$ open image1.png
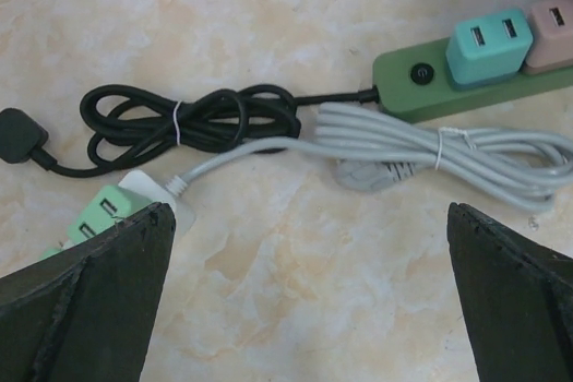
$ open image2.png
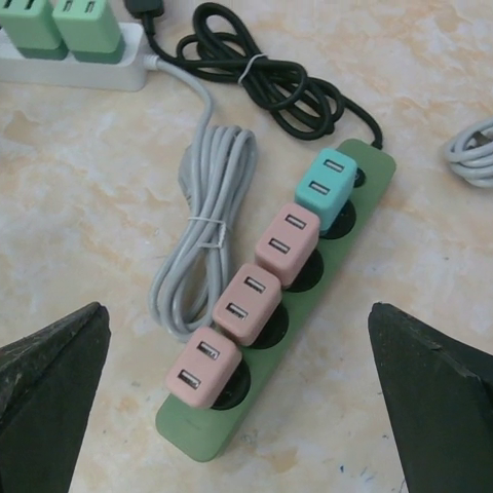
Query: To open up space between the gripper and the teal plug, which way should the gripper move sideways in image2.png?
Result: Left.
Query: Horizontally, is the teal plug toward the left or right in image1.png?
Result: Right.
